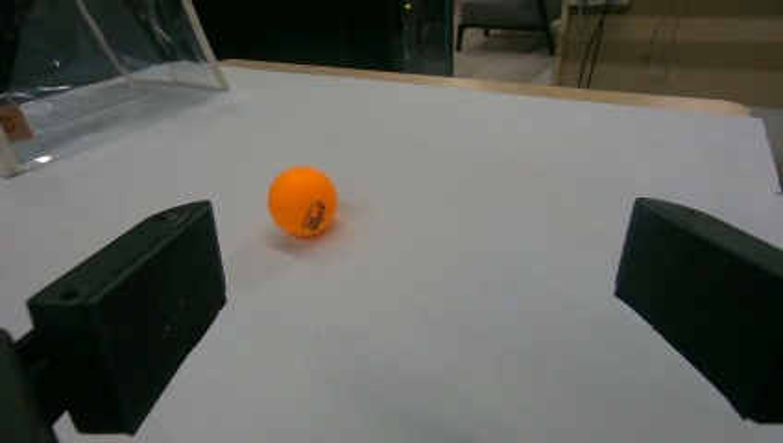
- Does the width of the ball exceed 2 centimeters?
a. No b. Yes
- b
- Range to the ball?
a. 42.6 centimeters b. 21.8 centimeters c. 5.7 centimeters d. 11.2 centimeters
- b
